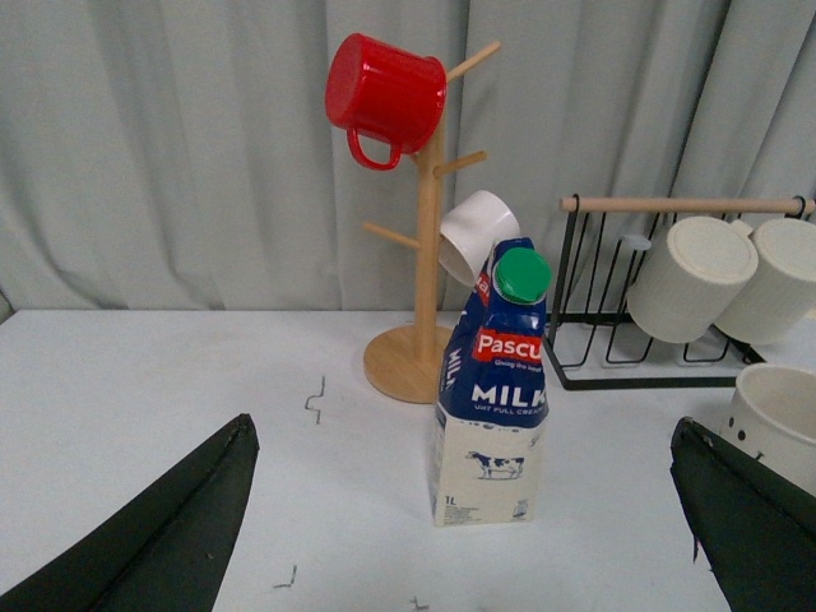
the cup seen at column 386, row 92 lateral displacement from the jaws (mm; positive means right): -23
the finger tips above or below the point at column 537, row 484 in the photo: above
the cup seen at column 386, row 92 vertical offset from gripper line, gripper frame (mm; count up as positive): +26
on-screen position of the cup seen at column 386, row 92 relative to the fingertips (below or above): above
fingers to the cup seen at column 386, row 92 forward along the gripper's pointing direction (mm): 308
